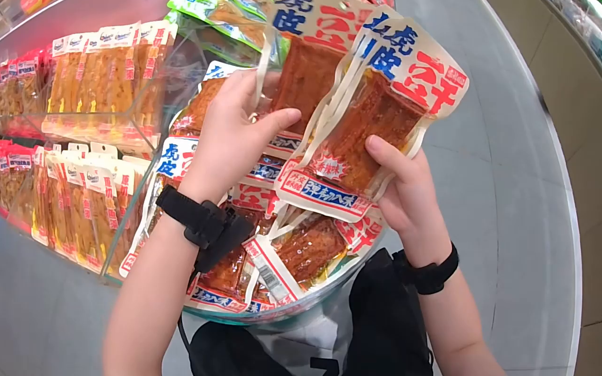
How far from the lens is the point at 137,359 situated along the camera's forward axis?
0.649 feet

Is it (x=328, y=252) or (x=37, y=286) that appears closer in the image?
(x=328, y=252)

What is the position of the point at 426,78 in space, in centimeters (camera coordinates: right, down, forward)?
(10.2, -8.7, 20.4)

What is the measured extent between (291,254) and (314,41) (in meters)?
0.221

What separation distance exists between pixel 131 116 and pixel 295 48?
24.3 cm

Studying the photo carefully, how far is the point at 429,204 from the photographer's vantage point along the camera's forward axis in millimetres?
248

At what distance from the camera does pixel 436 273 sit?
0.268 meters

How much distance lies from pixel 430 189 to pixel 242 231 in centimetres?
18.4

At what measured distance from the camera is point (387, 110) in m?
0.218

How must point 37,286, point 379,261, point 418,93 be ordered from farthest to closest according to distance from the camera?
1. point 37,286
2. point 379,261
3. point 418,93

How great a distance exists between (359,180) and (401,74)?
102 mm

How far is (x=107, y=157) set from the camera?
13.72 inches

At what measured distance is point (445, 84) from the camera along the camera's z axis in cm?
20.7

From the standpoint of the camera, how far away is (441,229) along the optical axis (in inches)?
10.15

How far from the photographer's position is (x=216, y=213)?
0.225 meters

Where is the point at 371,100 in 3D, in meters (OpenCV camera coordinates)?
(0.055, -0.068, 0.214)

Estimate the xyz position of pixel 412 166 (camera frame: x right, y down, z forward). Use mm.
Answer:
(95, -19, 234)

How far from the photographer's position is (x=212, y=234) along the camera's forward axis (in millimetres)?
233

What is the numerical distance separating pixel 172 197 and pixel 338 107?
0.150 meters

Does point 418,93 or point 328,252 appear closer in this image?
point 418,93

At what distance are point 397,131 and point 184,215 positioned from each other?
186 millimetres

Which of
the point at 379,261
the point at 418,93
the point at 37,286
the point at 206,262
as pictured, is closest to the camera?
the point at 418,93
